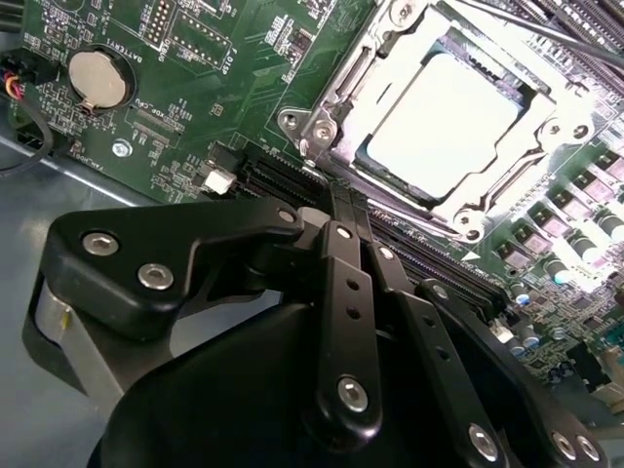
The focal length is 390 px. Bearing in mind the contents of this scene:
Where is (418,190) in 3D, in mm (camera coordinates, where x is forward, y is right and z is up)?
(156, 44, 17)

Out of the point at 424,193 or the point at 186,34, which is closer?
the point at 186,34

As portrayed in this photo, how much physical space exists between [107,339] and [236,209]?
4.6 centimetres

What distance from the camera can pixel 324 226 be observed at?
11.8cm

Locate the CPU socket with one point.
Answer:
(448, 126)

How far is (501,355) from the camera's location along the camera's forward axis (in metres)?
0.098

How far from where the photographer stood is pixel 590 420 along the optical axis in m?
0.197

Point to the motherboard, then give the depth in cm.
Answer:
[204,87], 14.2 cm

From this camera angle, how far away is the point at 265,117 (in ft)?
0.482

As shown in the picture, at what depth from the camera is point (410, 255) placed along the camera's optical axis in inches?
6.98

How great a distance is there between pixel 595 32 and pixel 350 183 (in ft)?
0.311

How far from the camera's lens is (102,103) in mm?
141

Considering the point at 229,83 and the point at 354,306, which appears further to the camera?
the point at 229,83

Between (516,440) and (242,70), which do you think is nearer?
(516,440)

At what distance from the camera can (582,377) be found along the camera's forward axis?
19.7 cm

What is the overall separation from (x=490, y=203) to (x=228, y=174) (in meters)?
0.105

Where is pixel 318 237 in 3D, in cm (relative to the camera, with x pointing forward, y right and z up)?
(11.7, 0.2, -0.2)

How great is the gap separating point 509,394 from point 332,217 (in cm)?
7.2

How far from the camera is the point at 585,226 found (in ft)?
0.546
